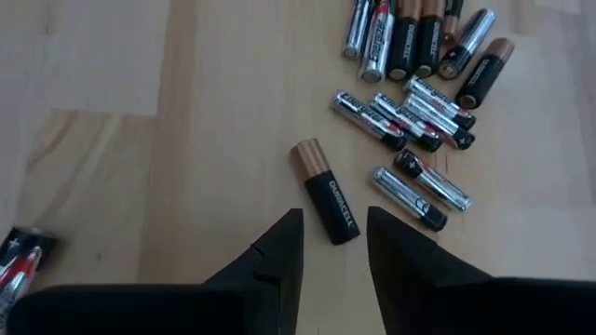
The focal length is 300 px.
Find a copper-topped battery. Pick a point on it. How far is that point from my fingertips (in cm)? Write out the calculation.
Where the fingertips would meet: pixel (329, 220), depth ≈ 10.9 cm
Copper-topped battery: pixel (325, 192), depth ≈ 13.6 cm
Forward = object depth − fingertip depth = 13.6 − 10.9 = 2.7 cm
Right of the fingertips ≈ 0.1 cm
Down from the fingertips ≈ -0.8 cm
Straight-line distance = √(forward² + right² + down²) = √(2.7² + 0.1² + (-0.8)²) = 2.8 cm
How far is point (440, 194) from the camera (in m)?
0.15
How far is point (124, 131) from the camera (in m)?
0.13
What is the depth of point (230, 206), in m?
0.13
